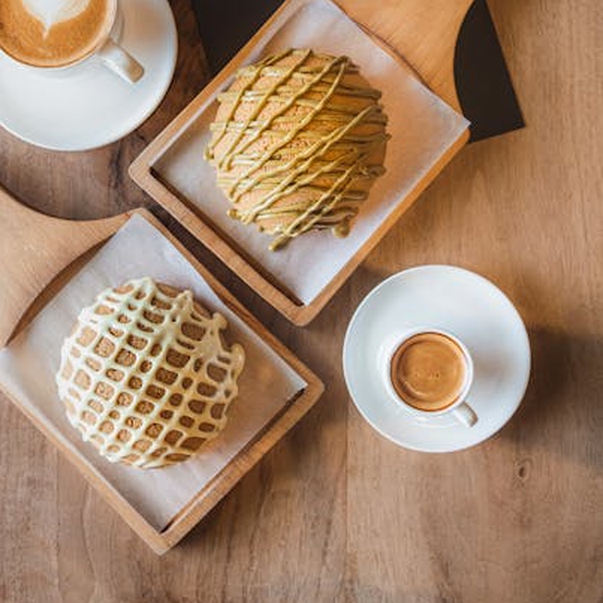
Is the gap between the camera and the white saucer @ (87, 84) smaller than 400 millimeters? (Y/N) N
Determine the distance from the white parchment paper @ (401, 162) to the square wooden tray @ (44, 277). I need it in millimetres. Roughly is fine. ~265 millimeters
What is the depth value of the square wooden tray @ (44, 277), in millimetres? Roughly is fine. ~968 millimeters
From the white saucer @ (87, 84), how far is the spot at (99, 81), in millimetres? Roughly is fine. ~9 millimeters
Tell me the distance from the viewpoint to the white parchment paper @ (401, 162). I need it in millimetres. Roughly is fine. ~939 millimeters
